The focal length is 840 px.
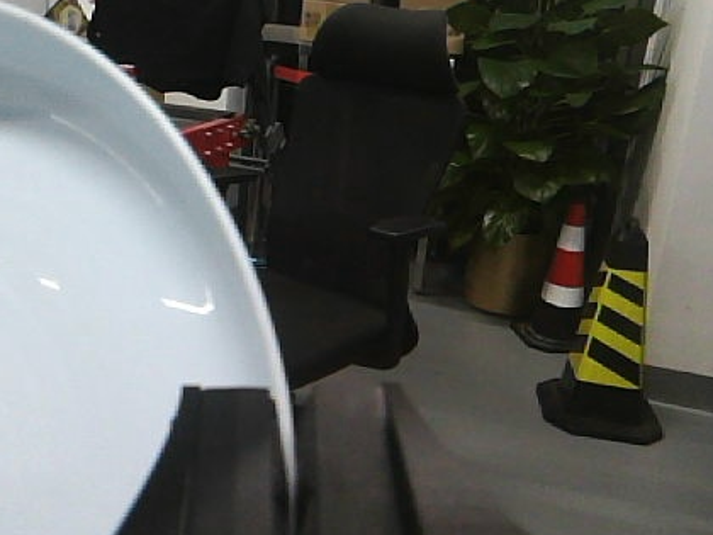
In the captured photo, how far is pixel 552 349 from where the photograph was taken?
114.69 inches

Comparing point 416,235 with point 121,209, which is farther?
point 416,235

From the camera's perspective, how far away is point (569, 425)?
2.398 m

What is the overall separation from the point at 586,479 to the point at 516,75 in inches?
49.78

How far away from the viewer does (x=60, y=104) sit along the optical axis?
0.160m

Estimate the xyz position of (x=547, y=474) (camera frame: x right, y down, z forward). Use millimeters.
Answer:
(468, 509, 2176)

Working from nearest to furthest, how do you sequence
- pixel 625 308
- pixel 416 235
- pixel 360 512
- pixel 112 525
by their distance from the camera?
pixel 360 512, pixel 112 525, pixel 416 235, pixel 625 308

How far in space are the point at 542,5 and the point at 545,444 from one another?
143.7 cm

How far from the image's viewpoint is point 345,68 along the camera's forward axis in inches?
77.98

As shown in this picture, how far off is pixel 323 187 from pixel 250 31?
47.3cm

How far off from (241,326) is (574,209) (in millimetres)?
2791

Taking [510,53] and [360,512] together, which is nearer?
[360,512]

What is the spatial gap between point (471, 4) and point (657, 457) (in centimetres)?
153.1

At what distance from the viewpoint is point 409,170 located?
6.330ft

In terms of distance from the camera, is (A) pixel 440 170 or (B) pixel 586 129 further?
(B) pixel 586 129

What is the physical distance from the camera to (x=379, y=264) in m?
1.947

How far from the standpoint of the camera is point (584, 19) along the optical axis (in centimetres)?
262.8

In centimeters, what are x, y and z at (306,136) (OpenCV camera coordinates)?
(-12.2, -32.2, 204.3)

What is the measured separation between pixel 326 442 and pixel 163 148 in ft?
0.225

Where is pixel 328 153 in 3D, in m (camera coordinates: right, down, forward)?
(-0.066, -0.276, 2.017)

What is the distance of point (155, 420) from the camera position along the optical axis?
151mm

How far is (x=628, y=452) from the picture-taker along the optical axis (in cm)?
233.8

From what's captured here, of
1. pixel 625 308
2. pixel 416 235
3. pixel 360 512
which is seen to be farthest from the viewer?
pixel 625 308
